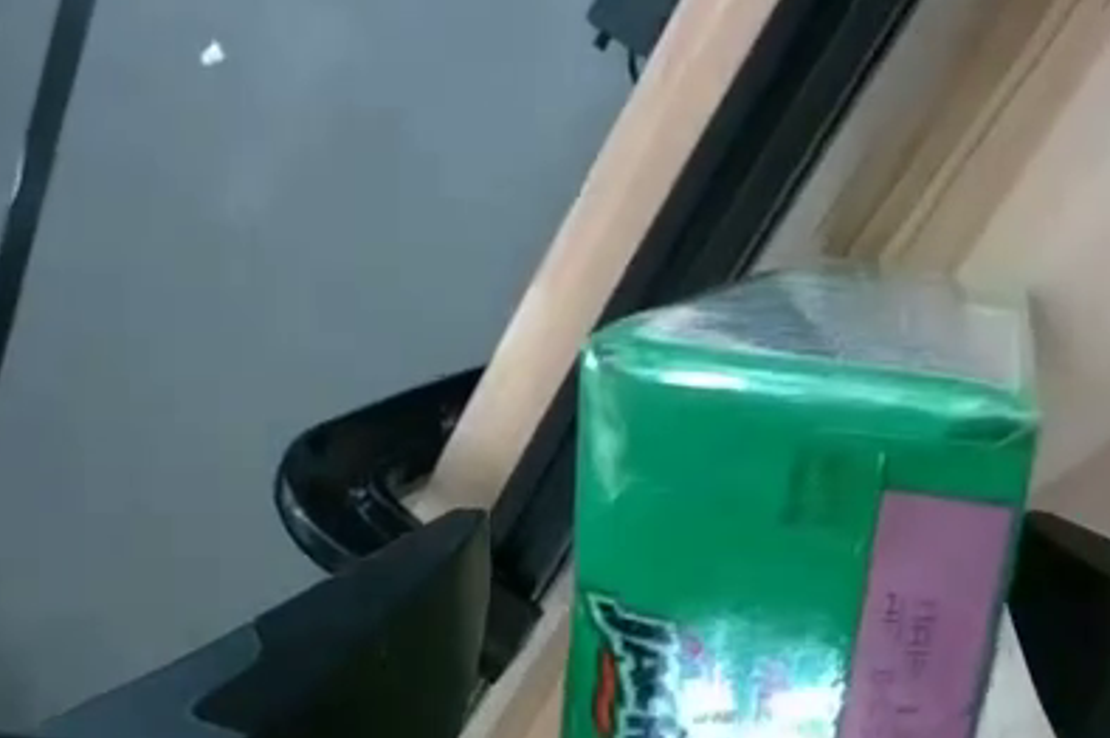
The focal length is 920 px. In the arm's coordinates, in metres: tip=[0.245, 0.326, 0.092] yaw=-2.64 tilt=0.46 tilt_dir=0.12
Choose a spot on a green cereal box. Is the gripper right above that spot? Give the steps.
Green cereal box: pixel (798, 598)
Going straight down, the gripper lands at: (761, 555)
Gap right in the image ≈ 0.012 m
Gap up in the image ≈ 0.006 m (measured in the arm's xy plane; from this camera angle, the point appears below the landing spot)
Image right, in the arm's axes = (cos(yaw), sin(yaw)) = (cos(-2.64), sin(-2.64)) = (-0.877, -0.481)
Image up, in the arm's axes = (-sin(yaw), cos(yaw)) = (0.481, -0.877)
Move = gap right × image right + gap up × image up = 0.012 × (-0.877, -0.481) + 0.006 × (0.481, -0.877) = (-0.008, -0.011) m
Goal = tip + move = (0.245, 0.326) + (-0.008, -0.011) = (0.237, 0.315) m
Length of the move = √((-0.008)² + (-0.011)²) = 0.014 m
Lined up (within 0.02 m)? 0.014 < 0.02, so yes
